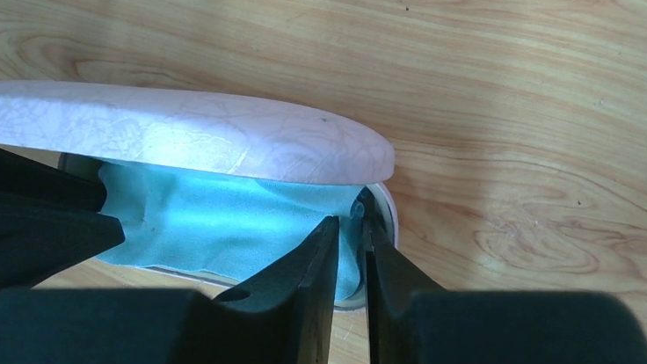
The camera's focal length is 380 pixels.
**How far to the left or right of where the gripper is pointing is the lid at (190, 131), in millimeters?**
Left: 38 mm.

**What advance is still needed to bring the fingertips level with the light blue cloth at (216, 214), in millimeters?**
Around 12 mm.

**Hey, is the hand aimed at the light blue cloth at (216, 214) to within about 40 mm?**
No.

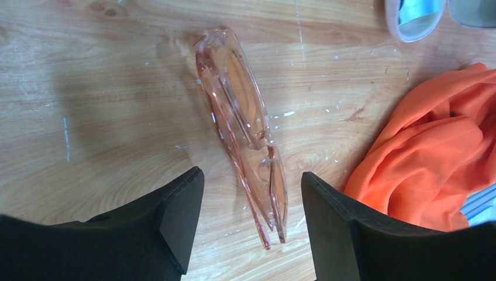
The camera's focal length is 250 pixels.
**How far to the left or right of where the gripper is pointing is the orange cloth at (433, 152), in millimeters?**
Right: 170 mm.

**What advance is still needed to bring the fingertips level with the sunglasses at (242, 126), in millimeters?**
Around 18 mm.

